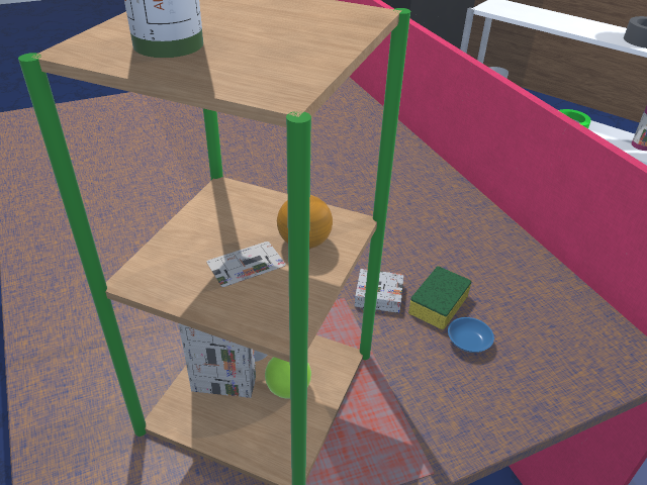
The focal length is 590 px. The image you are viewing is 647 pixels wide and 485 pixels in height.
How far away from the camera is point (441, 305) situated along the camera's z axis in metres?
1.047

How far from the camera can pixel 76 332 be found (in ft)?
3.376

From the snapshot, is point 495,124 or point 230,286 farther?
point 495,124

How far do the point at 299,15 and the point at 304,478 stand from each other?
566mm

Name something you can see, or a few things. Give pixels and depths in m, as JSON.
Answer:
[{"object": "bowl", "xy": [470, 334], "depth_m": 1.045}, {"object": "box", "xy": [386, 291], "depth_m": 1.088}, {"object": "sponge", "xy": [440, 297], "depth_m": 1.063}, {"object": "card", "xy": [245, 264], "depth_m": 0.736}]

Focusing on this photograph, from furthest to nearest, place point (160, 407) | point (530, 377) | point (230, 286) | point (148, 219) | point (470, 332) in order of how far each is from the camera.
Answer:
point (148, 219) → point (470, 332) → point (530, 377) → point (160, 407) → point (230, 286)

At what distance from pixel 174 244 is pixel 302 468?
0.330 metres

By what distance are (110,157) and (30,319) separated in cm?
55.3

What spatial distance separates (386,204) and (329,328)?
1.098 ft

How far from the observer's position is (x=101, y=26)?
0.580m

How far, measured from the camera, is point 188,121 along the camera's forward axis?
1.630 m

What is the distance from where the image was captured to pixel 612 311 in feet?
3.623

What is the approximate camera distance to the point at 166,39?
51.5 centimetres

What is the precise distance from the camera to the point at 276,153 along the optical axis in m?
1.514

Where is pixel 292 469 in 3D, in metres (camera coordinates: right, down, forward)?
(-0.039, 0.290, 0.753)

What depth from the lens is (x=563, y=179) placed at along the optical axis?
45.23 inches

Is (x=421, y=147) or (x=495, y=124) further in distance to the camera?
(x=421, y=147)

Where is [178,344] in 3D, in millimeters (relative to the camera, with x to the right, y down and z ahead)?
(-250, 175, 1016)
